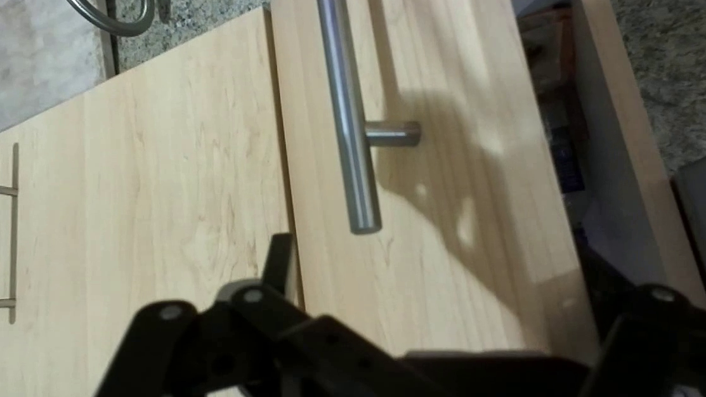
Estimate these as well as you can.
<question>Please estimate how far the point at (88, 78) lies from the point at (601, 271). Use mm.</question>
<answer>1044 millimeters</answer>
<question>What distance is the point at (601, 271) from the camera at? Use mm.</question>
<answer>133 millimeters</answer>
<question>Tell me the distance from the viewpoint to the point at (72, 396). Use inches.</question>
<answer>17.3 inches</answer>
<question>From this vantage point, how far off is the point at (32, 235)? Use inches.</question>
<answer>20.1 inches</answer>
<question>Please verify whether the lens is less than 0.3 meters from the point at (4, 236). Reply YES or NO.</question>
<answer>NO</answer>
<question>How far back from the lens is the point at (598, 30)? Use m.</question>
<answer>0.321 meters</answer>
